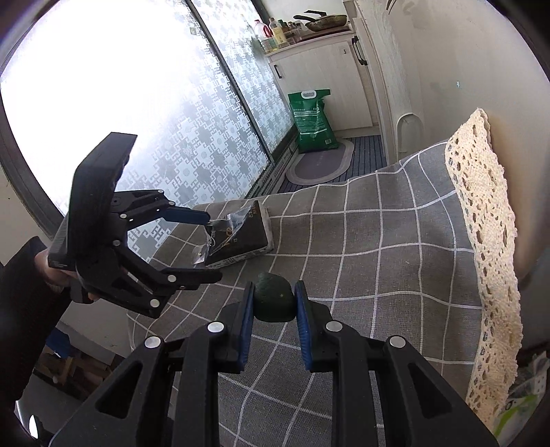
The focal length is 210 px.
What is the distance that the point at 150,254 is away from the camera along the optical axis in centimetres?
54.4

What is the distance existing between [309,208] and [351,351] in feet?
0.50

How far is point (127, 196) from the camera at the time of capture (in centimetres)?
18.7

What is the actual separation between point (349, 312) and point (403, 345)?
7.0 cm

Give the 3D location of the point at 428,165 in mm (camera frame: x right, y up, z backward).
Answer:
(111, 49, -117)

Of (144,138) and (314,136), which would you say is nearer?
(144,138)

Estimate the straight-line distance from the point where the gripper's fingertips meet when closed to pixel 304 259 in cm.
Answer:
6.2

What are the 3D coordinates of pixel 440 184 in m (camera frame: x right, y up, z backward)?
(0.115, 0.033, -0.110)

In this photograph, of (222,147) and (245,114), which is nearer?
(222,147)

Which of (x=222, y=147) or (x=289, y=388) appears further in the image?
(x=222, y=147)

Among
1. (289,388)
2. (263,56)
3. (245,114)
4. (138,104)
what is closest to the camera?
(289,388)

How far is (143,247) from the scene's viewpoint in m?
0.53

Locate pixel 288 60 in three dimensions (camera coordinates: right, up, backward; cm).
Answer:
(8.4, 106.6, -98.5)

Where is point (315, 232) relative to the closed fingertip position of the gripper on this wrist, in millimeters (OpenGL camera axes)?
(37, 36, -62)

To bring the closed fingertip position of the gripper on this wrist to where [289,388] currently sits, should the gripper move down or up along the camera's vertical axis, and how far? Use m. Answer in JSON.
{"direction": "down", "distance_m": 0.059}

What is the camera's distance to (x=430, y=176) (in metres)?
0.12

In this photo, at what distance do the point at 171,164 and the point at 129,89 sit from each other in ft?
1.00

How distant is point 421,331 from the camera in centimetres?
9.0

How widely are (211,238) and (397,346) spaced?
7.47 inches

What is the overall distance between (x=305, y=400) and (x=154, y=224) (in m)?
0.61

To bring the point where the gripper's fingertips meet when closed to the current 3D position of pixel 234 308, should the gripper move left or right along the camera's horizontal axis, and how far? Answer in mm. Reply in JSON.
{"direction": "left", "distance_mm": 20}

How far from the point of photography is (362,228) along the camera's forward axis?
17.0cm

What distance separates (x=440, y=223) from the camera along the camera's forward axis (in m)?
0.13

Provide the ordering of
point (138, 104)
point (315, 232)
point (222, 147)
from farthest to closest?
point (222, 147) > point (138, 104) > point (315, 232)

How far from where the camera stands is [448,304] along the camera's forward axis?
0.10 metres

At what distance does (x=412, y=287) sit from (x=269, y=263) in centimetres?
12.7

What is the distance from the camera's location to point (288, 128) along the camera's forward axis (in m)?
1.38
